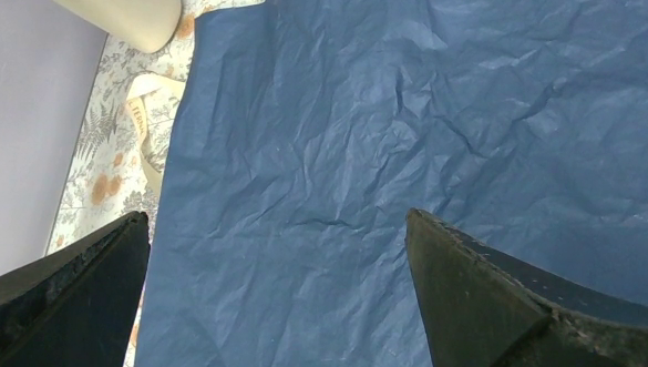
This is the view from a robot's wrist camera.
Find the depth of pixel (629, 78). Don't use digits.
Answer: three hundred one millimetres
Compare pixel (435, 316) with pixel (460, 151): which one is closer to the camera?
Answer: pixel (435, 316)
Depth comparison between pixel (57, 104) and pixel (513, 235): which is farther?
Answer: pixel (57, 104)
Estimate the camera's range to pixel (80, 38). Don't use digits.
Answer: eight hundred forty-five millimetres
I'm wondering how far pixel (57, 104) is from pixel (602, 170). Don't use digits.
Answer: eight hundred forty millimetres
